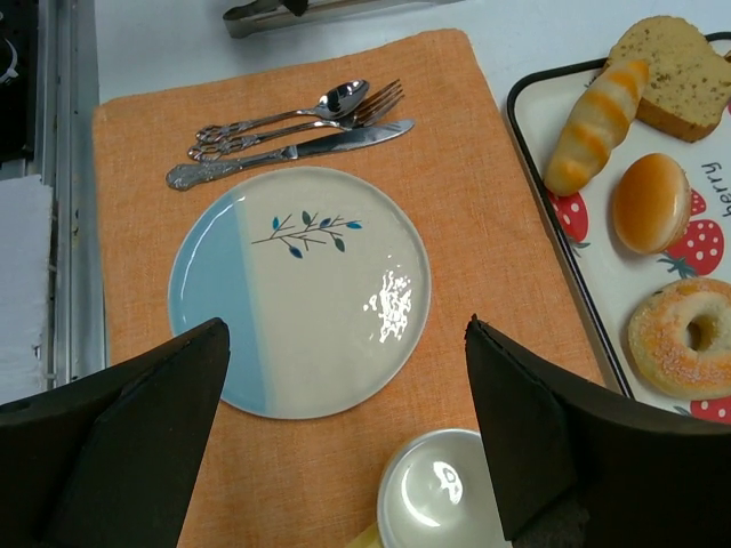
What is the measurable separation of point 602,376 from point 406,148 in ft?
0.809

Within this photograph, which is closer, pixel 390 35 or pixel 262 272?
pixel 262 272

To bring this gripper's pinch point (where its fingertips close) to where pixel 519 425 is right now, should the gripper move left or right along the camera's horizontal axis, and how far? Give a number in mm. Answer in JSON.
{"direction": "right", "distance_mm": 41}

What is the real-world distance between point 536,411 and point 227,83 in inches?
16.85

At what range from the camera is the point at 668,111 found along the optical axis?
0.387 metres

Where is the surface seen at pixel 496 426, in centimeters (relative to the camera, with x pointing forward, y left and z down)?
(11.6, -3.4, 3.8)

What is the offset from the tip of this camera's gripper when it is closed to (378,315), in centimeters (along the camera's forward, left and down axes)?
(20.1, -1.6, 1.1)

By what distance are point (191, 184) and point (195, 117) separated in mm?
71

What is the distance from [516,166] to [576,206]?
0.062 metres

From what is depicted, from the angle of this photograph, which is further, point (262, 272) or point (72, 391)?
point (262, 272)

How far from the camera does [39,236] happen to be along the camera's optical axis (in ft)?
1.272

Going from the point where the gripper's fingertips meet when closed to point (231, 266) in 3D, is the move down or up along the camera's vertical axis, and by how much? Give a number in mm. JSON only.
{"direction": "up", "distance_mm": 28}

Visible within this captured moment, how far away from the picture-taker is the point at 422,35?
0.422 m

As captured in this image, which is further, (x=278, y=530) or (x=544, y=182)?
(x=544, y=182)

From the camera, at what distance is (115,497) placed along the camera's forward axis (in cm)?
8.3

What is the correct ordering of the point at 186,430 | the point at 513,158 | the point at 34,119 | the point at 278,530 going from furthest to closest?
the point at 34,119 > the point at 513,158 > the point at 278,530 > the point at 186,430

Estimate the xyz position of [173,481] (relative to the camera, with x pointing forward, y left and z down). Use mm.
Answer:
(107, 46, 48)

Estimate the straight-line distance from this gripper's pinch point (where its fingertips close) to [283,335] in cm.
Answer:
20.9

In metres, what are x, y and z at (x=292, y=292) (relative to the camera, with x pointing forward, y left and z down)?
(0.359, 0.058, 0.010)

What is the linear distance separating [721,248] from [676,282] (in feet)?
0.242

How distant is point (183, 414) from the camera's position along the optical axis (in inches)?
4.41

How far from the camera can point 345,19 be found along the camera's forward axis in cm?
46.1

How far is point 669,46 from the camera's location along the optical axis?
0.398 metres

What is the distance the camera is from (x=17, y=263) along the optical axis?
1.248 ft

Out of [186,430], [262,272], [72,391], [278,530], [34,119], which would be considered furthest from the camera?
[34,119]

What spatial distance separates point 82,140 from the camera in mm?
421

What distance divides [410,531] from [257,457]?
0.390 ft
